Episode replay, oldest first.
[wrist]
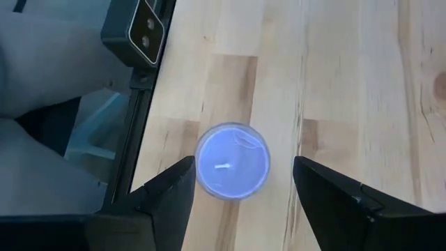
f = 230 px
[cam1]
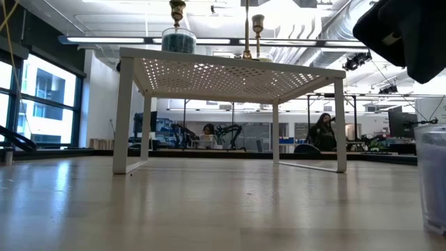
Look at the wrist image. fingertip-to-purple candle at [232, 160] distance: 0.048 meters.
